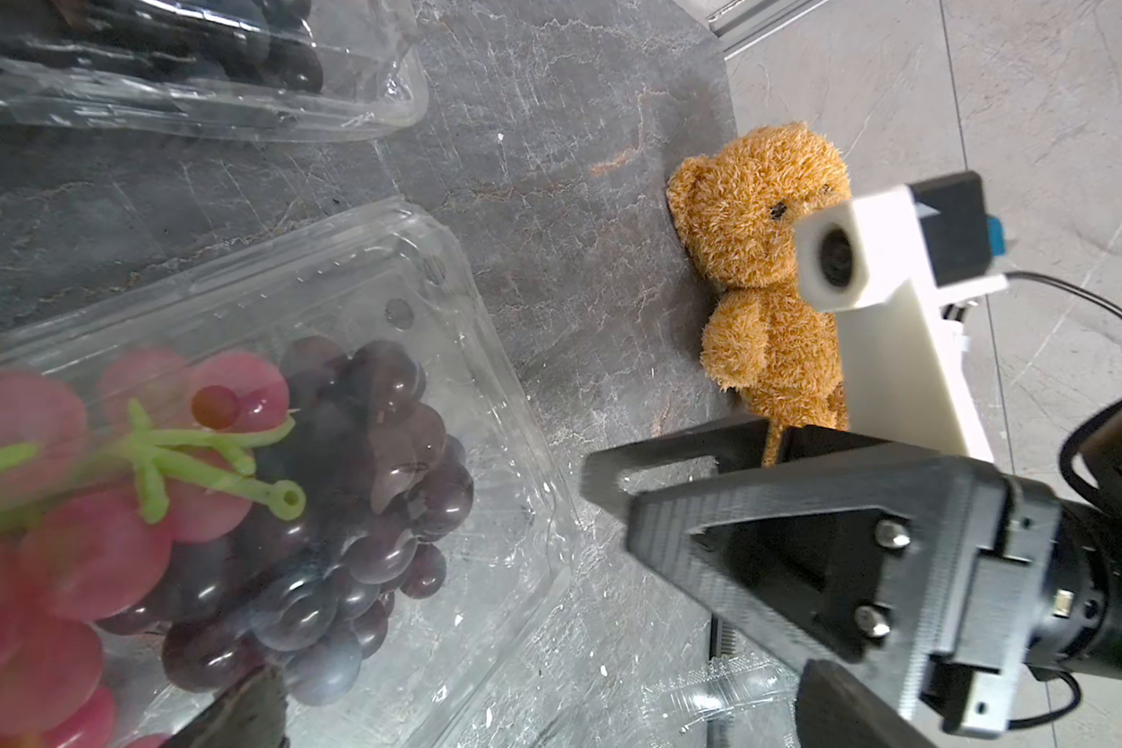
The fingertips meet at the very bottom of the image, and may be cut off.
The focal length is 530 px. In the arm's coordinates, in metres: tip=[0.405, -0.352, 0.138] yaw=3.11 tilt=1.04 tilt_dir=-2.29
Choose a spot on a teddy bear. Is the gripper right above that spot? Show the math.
Teddy bear: at (738, 195)
Where the gripper would land: (280, 636)
Error right in the image ≈ 0.262 m
Error up in the image ≈ 0.258 m
Image right, in the arm's axes = (cos(yaw), sin(yaw)) = (cos(3.11), sin(3.11)) = (-1.000, 0.032)
Image up, in the arm's axes = (-sin(yaw), cos(yaw)) = (-0.032, -1.000)
Move = error right · image right + error up · image up = 0.262 · (-1.000, 0.032) + 0.258 · (-0.032, -1.000) = (-0.270, -0.250) m
Target = tip + move = (0.405, -0.352) + (-0.270, -0.250) = (0.135, -0.602) m
Length of the move = √((-0.270)² + (-0.250)²) = 0.368 m
Lined up (within 0.02 m)? 0.368 ≥ 0.02, so no
